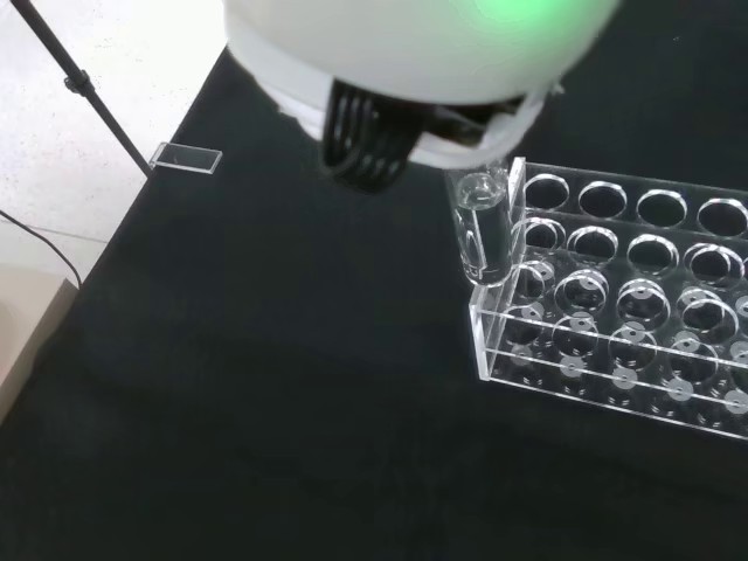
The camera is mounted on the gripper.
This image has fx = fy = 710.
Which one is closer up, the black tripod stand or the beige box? the beige box
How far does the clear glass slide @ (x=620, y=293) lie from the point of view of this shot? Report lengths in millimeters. 348 mm
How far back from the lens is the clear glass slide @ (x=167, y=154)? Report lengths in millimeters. 473 mm
